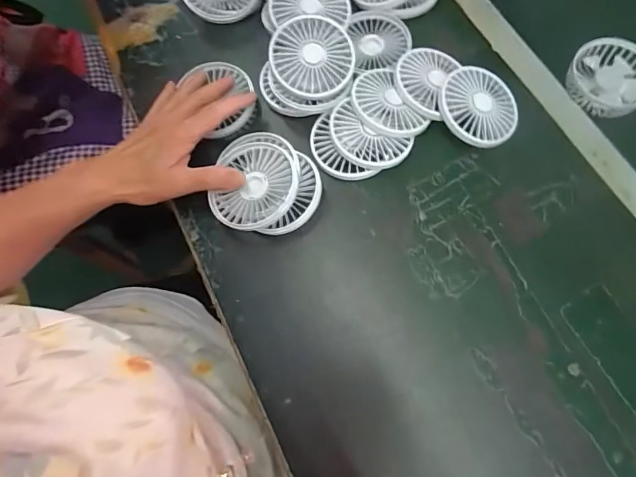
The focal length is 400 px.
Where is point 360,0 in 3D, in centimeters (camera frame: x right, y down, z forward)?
(5.1, -27.7, 46.6)

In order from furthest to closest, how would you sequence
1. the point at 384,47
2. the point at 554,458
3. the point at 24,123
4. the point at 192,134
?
the point at 24,123 > the point at 384,47 > the point at 192,134 > the point at 554,458

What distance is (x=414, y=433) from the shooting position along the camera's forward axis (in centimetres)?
34.0

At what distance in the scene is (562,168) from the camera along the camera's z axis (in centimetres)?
39.1

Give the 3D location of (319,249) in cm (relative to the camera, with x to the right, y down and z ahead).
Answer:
(0.3, 1.1, 40.6)

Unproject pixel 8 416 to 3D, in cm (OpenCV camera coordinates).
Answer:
(-14.2, 8.2, 20.2)

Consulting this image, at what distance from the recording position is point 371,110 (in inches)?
16.01

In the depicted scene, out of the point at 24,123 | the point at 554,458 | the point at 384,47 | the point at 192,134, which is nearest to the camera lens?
the point at 554,458

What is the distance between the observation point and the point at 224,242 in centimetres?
42.4

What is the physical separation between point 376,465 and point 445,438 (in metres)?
0.06

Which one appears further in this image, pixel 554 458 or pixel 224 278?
pixel 224 278

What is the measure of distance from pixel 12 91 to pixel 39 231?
33.8 centimetres

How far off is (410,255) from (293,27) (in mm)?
265

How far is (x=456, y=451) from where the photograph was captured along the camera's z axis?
1.090 feet

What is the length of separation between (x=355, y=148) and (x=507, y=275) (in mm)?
196

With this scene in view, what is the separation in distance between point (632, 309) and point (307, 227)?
317 mm

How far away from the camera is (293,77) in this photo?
0.42 meters

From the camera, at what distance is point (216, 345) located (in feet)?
1.39

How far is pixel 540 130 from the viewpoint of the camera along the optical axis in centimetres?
41.1

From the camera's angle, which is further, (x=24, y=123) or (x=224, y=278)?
(x=24, y=123)

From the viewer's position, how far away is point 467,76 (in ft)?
1.34

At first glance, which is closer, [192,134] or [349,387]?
[349,387]

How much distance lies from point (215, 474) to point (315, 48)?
15.30 inches
